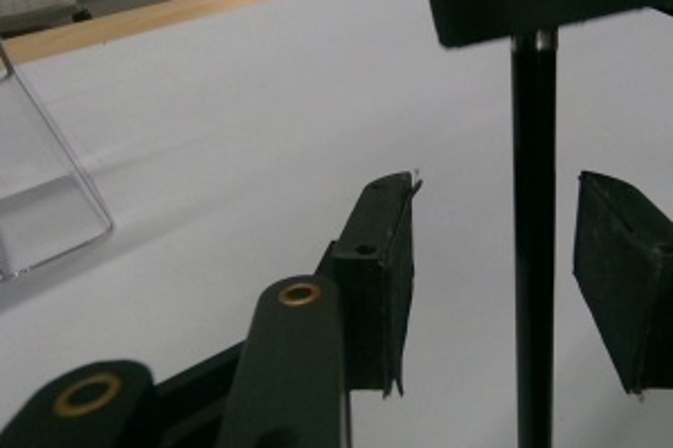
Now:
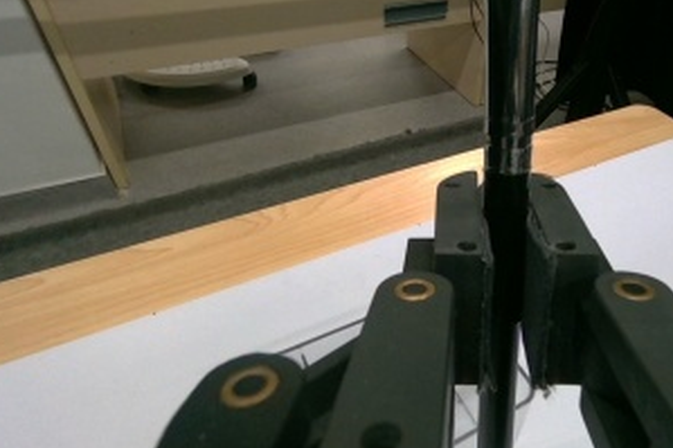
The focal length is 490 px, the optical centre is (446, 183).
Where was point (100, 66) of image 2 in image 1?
out of view
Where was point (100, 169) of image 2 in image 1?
out of view
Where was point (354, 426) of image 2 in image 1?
on the gripper
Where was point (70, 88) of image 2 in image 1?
out of view
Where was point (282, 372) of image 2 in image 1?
on the gripper
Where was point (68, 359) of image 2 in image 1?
out of view
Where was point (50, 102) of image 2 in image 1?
out of view
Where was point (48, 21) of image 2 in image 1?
out of view
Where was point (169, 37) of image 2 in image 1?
out of view
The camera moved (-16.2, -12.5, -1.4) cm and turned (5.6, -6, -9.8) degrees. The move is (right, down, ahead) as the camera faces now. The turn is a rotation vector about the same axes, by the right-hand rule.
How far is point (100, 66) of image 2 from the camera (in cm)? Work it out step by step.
Match in image 1: out of view, so can't triangulate
Estimated depth ≈ 113.4 cm
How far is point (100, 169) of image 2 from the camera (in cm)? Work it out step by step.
Match in image 1: out of view, so can't triangulate
Estimated depth ≈ 123.9 cm
